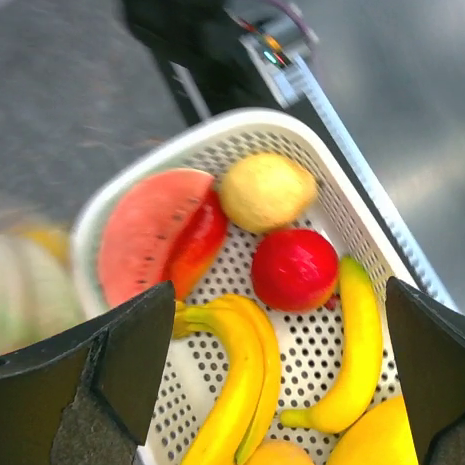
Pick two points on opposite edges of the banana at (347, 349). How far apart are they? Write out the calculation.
True span ≈ 13.2 cm
Opposite edges: (317, 429), (372, 287)
Span in the image = √((372 - 317)² + (429 - 287)²) = 152 px
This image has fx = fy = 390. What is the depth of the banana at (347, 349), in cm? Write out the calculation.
Depth = focal length · true span / span in the image = 390 · 13.2 / 152 = 33.9 cm
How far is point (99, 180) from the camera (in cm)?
44.1
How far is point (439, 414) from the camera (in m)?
0.10
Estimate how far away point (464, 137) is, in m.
0.40
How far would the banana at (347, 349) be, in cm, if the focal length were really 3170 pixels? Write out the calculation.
Depth = focal length · true span / span in the image = 3170 · 13.2 / 152 = 275.3 cm
